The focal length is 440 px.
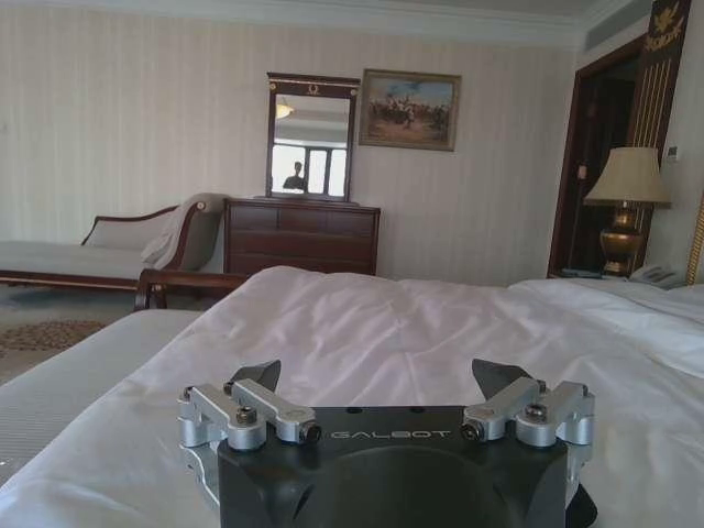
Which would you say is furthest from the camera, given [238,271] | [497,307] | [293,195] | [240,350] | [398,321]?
[293,195]

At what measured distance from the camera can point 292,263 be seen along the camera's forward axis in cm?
325.3

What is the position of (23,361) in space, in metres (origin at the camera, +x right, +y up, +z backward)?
(-1.661, -0.461, -2.168)

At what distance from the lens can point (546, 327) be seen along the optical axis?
1124 mm

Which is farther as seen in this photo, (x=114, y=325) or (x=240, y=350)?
(x=114, y=325)

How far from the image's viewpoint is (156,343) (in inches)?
52.83

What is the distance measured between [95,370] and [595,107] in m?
3.758

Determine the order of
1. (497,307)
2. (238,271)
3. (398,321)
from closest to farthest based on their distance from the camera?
(398,321) < (497,307) < (238,271)

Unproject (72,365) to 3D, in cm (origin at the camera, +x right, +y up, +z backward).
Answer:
(-75.2, -25.6, -115.0)

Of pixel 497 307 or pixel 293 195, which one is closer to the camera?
pixel 497 307

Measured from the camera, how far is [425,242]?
3.738 m

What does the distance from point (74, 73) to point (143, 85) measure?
1.802ft

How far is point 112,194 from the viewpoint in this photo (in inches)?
141.64

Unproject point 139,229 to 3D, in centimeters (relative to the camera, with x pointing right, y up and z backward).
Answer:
(-174.7, 33.1, -352.2)

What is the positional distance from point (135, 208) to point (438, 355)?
345.4 centimetres

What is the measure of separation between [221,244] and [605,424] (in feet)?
10.666

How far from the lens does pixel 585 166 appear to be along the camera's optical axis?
3471 millimetres

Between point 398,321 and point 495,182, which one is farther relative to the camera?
point 495,182

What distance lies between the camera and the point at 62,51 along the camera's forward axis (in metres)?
3.408

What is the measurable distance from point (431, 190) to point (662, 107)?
1656 millimetres

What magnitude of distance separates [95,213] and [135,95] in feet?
3.402

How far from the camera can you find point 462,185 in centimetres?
367.1

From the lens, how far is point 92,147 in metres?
3.534
